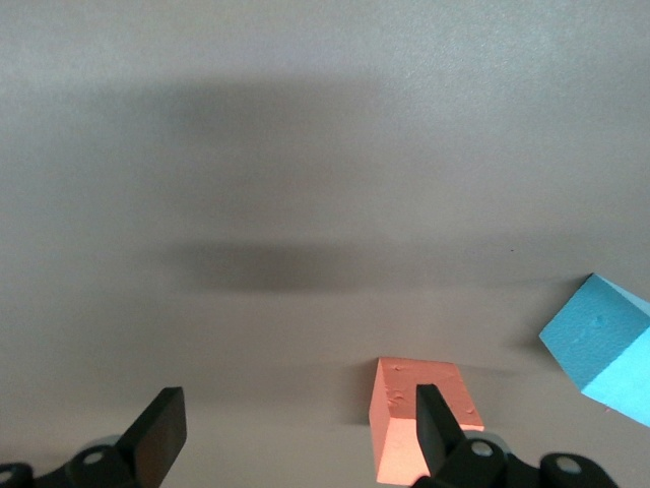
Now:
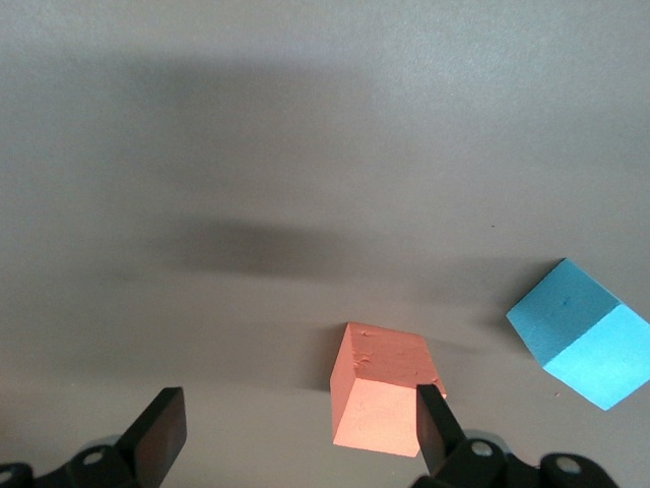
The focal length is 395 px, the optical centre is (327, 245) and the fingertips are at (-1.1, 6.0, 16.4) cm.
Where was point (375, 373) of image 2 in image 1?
[409, 410]
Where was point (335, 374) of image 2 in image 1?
[372, 410]
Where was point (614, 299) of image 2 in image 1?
[647, 317]
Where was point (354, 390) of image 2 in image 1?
[391, 429]
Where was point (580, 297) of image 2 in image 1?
[612, 315]
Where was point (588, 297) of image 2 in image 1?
[621, 315]
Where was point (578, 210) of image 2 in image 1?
[600, 225]
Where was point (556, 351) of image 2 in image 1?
[593, 374]
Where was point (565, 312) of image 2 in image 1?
[598, 332]
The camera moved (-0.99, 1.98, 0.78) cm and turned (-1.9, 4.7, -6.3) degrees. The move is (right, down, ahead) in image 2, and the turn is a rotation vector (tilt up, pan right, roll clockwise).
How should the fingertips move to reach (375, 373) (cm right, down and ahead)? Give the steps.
In image 1: (409, 410)
Lens distortion: small
Without the rotation = (409, 410) rotated by (1.9, -4.7, 6.3) degrees = (358, 399)
Parallax in y = 399 - 373 = 26 px
Pixels from centre = 399 - 245 = 154 px
Depth = (focal length × move down - pixels from centre × move ahead) / parallax = (395 × 1.98 - 154 × 0.78) / 26 = (782.1 - 120.12) / 26 = 661.98 / 26 = 25.5 cm
Right of the camera = (x - centre x) × depth / focal length = (375 - 327) × 25.5 / 395 = 3.1 cm
Down from the camera = (y - centre y) × depth / focal length = (373 - 245) × 25.5 / 395 = 8.3 cm
Offset = (right, down, depth) - fingertips = (3.1, 8.3, 25.5) - (-1.1, 6.0, 16.4) = (4.2, 2.3, 9.1) cm
Would the fingertips close on that exact spot? no
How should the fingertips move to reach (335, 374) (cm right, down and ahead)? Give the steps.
In image 1: (372, 410)
Lens distortion: small
Without the rotation = (372, 410) rotated by (1.9, -4.7, 6.3) degrees = (322, 396)
Parallax in y = 396 - 374 = 22 px
Pixels from centre = 396 - 245 = 151 px
Depth = (focal length × move down - pixels from centre × move ahead) / parallax = (395 × 1.98 - 151 × 0.78) / 22 = (782.1 - 117.78) / 22 = 664.32 / 22 = 30.2 cm
Right of the camera = (x - centre x) × depth / focal length = (335 - 327) × 30.2 / 395 = 0.6 cm
Down from the camera = (y - centre y) × depth / focal length = (374 - 245) × 30.2 / 395 = 9.9 cm
Offset = (right, down, depth) - fingertips = (0.6, 9.9, 30.2) - (-1.1, 6.0, 16.4) = (1.7, 3.9, 13.8) cm
Would the fingertips close on that exact spot? no
